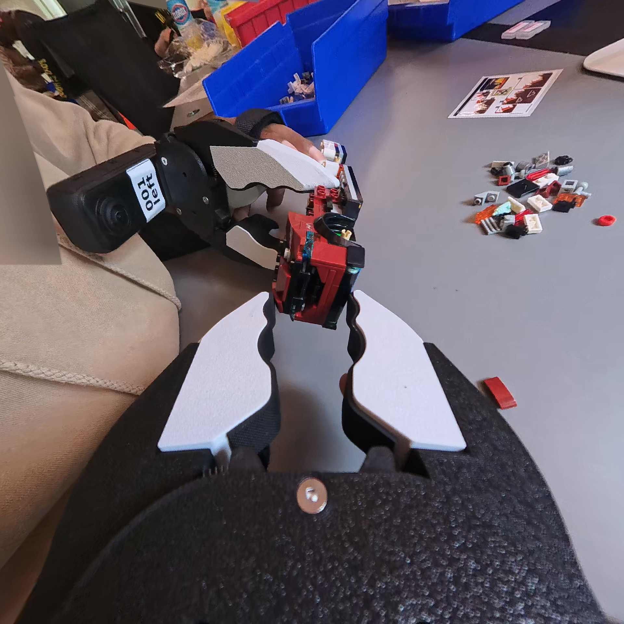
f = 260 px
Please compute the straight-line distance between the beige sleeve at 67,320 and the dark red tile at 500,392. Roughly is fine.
~27 centimetres

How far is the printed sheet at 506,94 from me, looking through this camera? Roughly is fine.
~31 centimetres

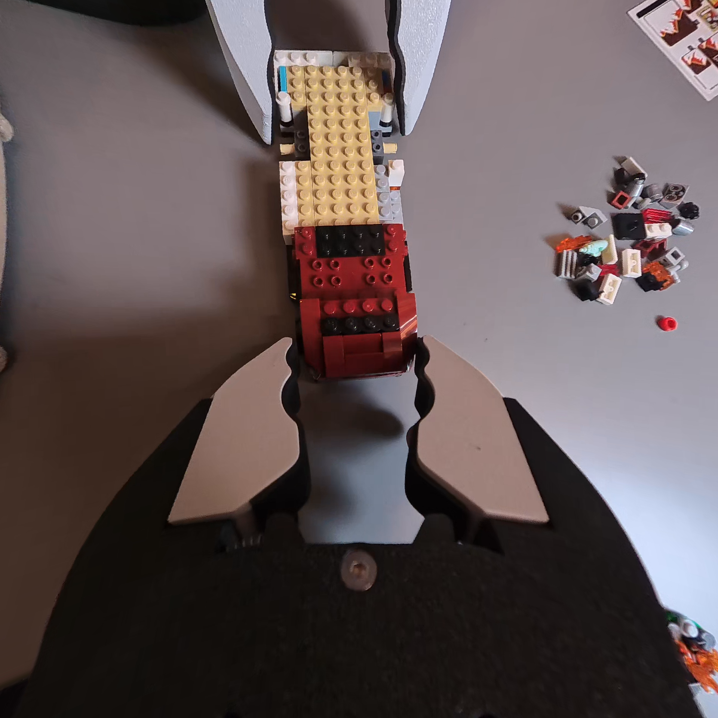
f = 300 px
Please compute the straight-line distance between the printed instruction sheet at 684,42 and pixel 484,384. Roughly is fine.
~32 centimetres

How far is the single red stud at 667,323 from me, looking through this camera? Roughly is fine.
~17 centimetres

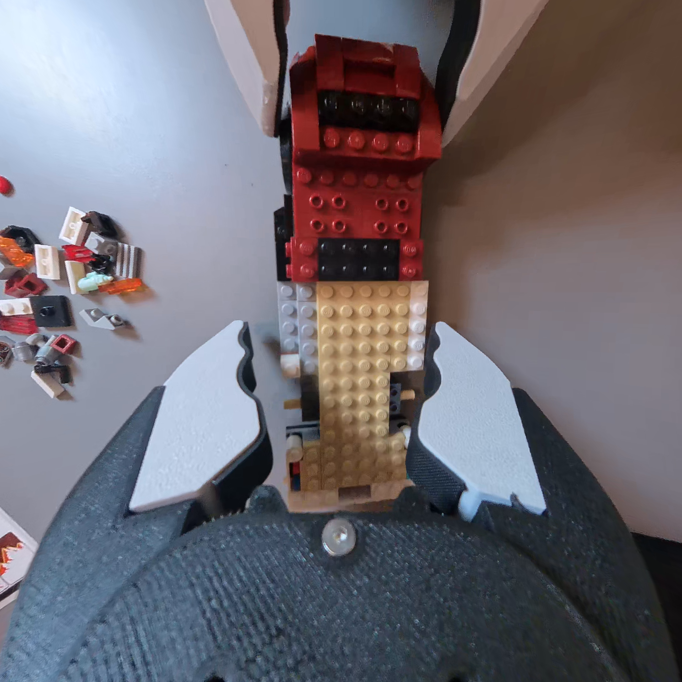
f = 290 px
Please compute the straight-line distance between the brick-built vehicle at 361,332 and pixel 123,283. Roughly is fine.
~12 centimetres

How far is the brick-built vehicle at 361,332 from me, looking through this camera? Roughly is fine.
~12 centimetres

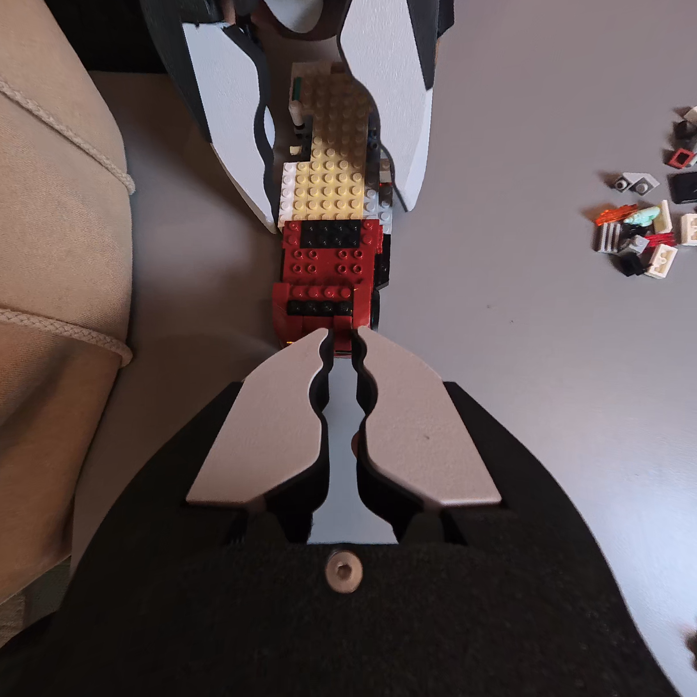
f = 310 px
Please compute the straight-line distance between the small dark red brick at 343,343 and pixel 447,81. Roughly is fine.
~19 centimetres

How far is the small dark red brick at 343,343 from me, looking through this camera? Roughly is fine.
~15 centimetres

